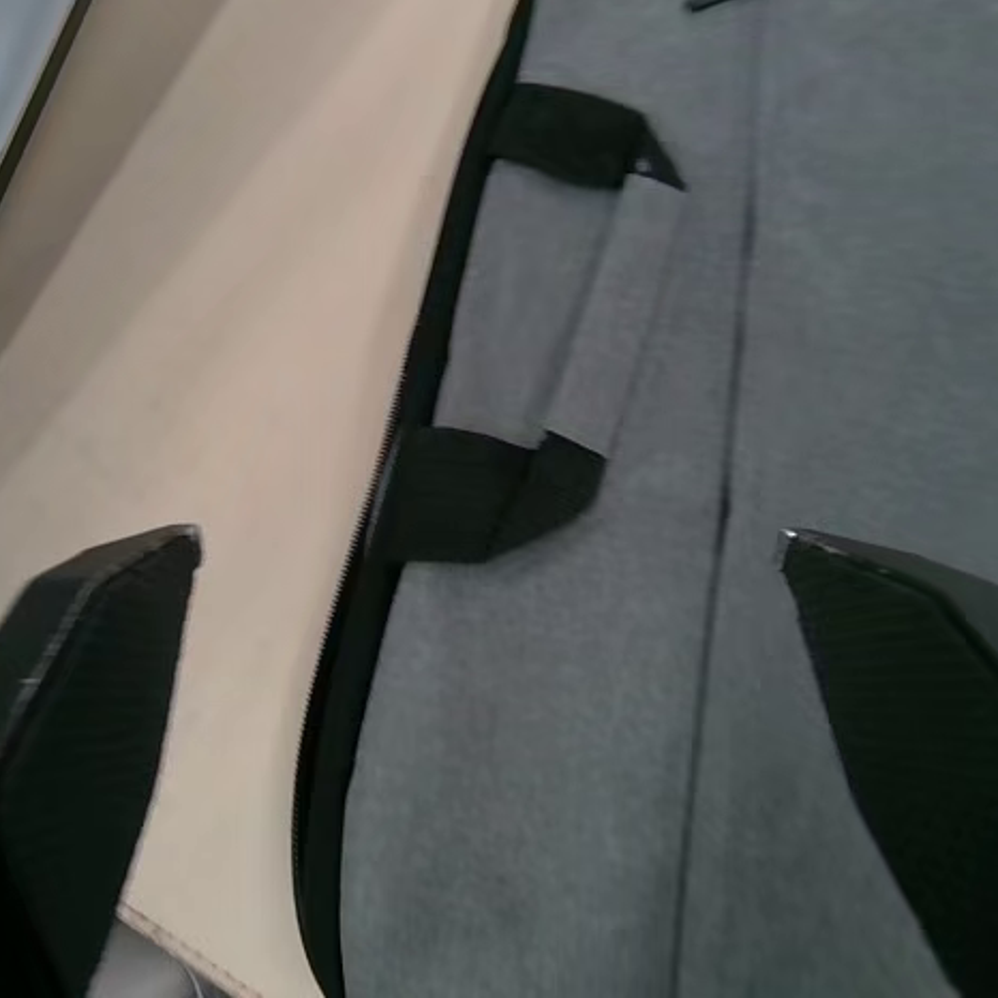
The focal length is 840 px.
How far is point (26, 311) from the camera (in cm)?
24.3
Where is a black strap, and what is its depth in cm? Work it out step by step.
Pixel: (585, 140)
Edges: (503, 112), (676, 170)
Apparent size = sqrt((676 - 503)**2 + (170 - 112)**2) = 182 px
True size ~ 5.3 cm
Distance from the camera = focal length * true size / apparent size = 840 * 5.3 / 182 = 24.5 cm
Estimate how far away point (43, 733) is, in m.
0.063
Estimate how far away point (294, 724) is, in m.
0.197
